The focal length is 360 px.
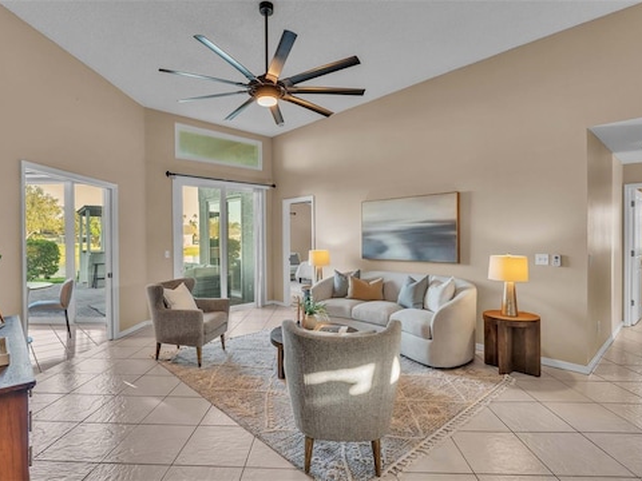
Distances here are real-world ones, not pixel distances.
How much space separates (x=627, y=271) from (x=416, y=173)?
11.7ft

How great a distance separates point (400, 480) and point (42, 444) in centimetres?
238

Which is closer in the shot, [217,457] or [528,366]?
[217,457]

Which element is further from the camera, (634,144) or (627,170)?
(627,170)

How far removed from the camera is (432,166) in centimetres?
483

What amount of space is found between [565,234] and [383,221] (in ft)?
7.25

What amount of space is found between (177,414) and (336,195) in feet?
13.6

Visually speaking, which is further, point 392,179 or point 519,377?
point 392,179

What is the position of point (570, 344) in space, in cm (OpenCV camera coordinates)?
(255, 106, 382)

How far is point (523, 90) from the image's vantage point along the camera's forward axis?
4038 millimetres

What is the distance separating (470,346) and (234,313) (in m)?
4.04

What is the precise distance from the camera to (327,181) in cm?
624

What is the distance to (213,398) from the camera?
3.08 meters

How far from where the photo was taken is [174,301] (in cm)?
400

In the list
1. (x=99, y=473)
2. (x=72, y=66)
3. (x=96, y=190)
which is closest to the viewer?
(x=99, y=473)

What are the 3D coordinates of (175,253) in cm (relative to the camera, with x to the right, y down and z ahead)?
(-240, 21, 582)

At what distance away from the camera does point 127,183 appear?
16.6ft

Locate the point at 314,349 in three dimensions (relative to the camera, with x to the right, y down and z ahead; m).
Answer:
(-0.04, 0.62, 2.04)

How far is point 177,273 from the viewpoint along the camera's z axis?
5.84 meters

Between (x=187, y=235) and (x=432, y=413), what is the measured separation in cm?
477

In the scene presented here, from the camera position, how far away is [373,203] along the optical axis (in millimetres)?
5472

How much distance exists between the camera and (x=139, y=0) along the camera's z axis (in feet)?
9.96

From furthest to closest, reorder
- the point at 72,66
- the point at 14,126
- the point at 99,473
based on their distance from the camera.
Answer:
the point at 72,66 → the point at 14,126 → the point at 99,473
